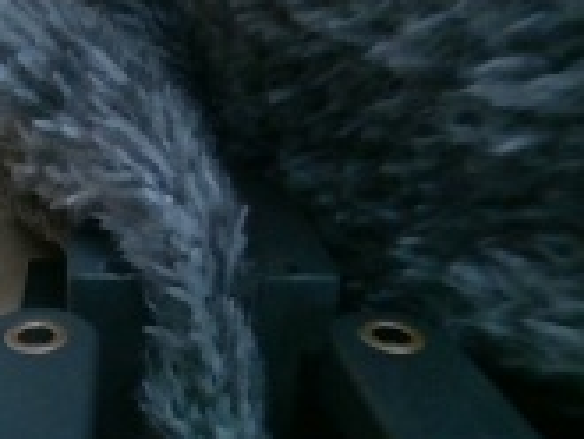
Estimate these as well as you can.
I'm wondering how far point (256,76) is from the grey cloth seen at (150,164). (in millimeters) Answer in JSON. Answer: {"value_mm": 17}
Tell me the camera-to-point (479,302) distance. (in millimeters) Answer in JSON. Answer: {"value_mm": 81}
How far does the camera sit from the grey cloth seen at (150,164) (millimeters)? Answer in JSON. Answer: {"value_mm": 85}
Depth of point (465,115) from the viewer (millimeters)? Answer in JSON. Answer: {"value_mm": 75}
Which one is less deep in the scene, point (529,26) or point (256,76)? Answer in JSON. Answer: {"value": "point (529,26)"}
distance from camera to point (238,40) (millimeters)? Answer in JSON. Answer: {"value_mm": 90}
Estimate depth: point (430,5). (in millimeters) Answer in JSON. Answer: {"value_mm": 74}
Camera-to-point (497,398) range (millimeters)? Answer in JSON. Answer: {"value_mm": 72}
